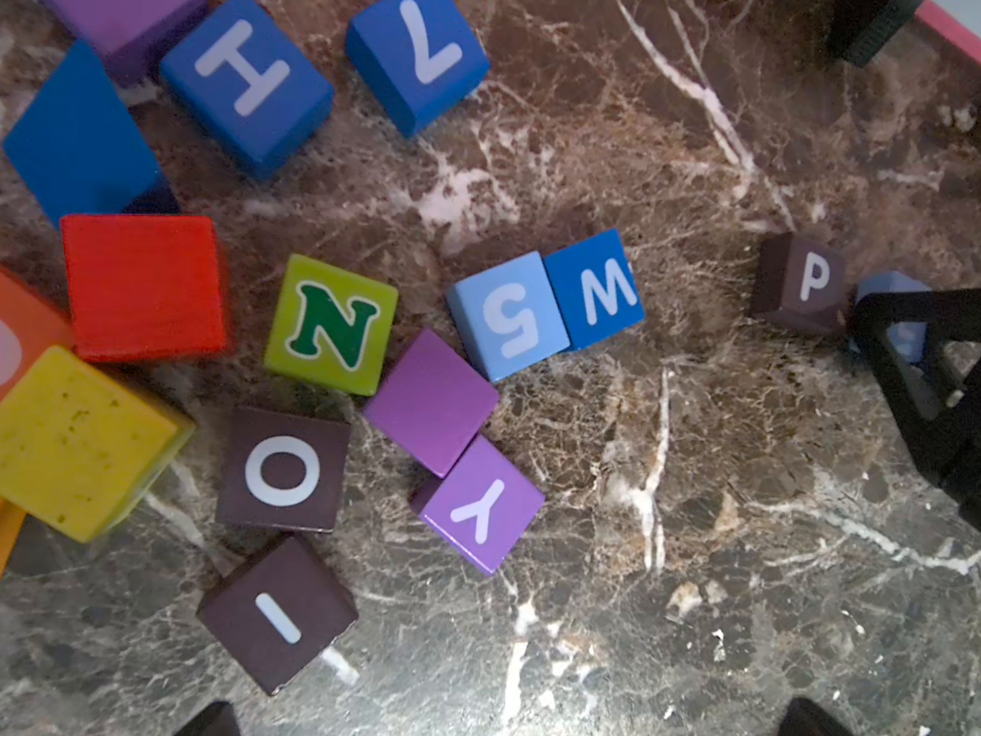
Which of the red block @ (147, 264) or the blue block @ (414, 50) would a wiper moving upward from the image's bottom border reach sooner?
the red block
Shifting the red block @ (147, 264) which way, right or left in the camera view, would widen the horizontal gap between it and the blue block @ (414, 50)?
left
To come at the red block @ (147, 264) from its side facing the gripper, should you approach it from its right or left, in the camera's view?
right
